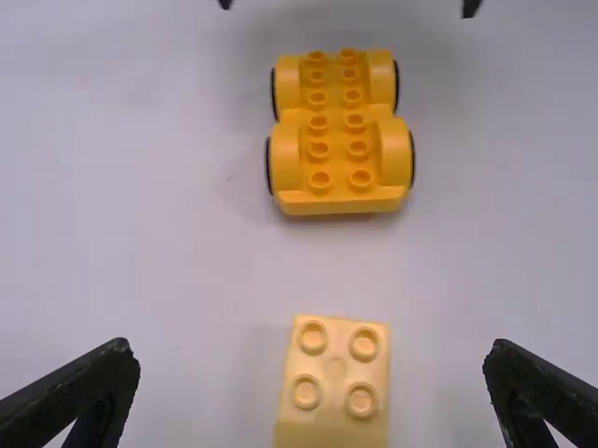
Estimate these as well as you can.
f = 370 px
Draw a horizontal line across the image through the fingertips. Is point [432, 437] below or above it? below
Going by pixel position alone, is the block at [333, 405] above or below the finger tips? below
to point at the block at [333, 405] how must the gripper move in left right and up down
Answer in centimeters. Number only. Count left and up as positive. (-0.7, -1.9)
